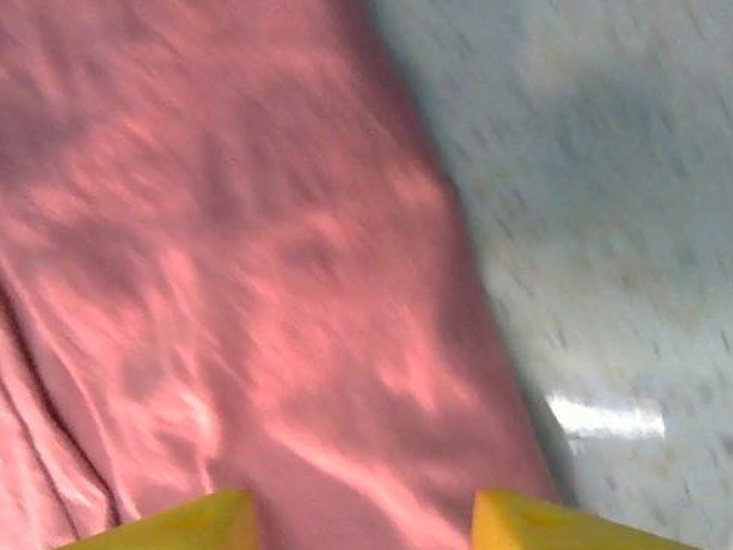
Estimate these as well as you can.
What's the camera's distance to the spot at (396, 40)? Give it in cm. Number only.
13.3
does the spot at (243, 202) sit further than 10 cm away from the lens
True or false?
True.
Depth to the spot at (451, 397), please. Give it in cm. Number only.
14.8
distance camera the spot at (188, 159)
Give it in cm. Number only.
15.7
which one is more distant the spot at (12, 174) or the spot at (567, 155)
spot at (12, 174)
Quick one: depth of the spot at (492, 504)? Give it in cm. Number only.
8.2
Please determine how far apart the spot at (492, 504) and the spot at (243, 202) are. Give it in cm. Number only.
10.1
